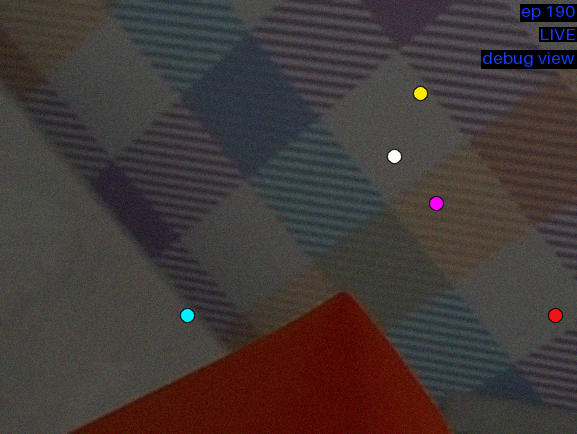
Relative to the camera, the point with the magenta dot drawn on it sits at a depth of 71.9 cm.
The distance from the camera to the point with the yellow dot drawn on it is 70.1 cm.
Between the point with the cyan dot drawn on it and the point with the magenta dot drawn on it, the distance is 22.1 cm.
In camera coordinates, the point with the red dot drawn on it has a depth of 70.6 cm.
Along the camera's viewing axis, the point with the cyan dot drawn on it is 73.3 cm out.
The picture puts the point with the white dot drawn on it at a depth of 72.2 cm.
